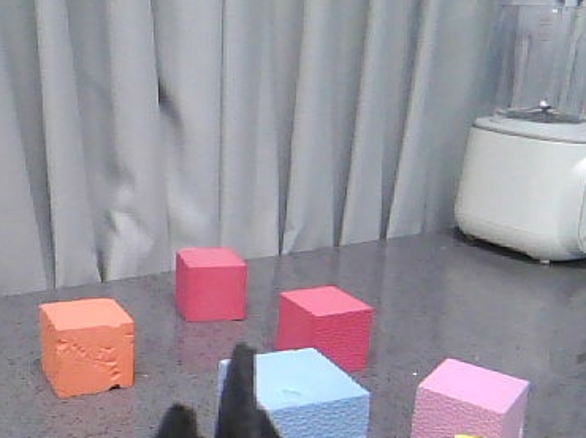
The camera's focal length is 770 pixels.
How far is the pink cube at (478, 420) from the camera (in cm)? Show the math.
Actual size ≈ 8.0 cm
Edge pixels: (414, 410), (521, 428)
Size in pixels = √((521 − 414)² + (428 − 410)²) = 109 px
Depth = focal length × actual size / size in pixels = 770 × 8.0 / 109 = 56.5 cm
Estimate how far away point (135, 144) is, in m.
0.853
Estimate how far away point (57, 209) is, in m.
0.825
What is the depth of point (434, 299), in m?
0.891
